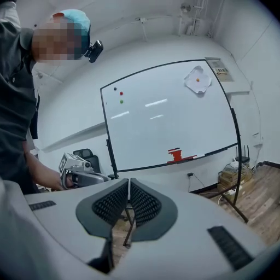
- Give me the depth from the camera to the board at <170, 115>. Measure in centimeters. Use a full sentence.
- Looking through the camera, the board at <170, 115> is about 65.9 centimetres away.
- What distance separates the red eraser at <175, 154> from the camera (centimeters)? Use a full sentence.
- The distance from the camera to the red eraser at <175, 154> is 65.4 centimetres.
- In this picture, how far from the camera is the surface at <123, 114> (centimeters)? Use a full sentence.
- Measured from the camera, the surface at <123, 114> is 73.2 centimetres away.
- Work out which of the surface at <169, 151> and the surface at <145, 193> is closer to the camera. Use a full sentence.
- Of the surface at <169, 151> and the surface at <145, 193>, nearest the camera position is the surface at <145, 193>.
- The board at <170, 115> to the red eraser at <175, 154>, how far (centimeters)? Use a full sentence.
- The distance from the board at <170, 115> to the red eraser at <175, 154> is 32.5 centimetres.
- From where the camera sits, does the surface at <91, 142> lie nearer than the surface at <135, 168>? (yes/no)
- no
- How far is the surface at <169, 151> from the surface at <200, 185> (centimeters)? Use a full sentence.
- The Euclidean distance from the surface at <169, 151> to the surface at <200, 185> measures 111.0 centimetres.
